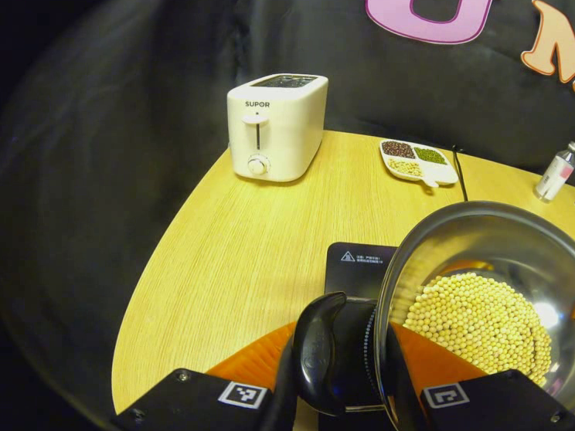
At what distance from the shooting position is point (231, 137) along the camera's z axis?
1.173 feet

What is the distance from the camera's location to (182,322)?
22.7cm

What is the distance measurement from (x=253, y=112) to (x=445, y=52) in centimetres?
46.3

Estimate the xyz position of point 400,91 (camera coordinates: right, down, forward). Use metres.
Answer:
(0.245, -0.338, 0.469)

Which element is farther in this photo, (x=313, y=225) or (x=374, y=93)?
(x=374, y=93)

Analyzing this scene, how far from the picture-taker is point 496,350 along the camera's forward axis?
0.120 metres

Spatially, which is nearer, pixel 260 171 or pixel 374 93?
pixel 260 171

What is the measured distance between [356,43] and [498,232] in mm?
530

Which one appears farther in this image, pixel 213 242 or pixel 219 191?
pixel 219 191

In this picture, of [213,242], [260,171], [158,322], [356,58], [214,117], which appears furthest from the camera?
[214,117]

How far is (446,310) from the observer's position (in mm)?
158

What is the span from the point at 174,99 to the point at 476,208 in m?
0.540

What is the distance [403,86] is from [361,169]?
27.9 cm

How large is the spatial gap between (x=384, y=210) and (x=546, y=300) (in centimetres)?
26.8

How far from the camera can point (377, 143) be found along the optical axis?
0.510 m

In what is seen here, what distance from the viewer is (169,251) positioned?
11.79 inches

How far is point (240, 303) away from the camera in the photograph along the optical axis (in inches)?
9.64

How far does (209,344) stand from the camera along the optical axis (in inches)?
8.22

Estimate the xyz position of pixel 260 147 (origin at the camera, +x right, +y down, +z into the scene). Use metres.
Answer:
(-0.042, -0.110, 0.348)

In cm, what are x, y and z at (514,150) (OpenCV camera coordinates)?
(60.1, -22.0, 44.1)

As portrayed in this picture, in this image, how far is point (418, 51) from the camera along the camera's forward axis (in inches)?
14.94

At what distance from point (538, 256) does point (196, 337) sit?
36.4 centimetres

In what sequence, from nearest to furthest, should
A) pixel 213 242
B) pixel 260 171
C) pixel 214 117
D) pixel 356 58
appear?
pixel 213 242 → pixel 260 171 → pixel 356 58 → pixel 214 117
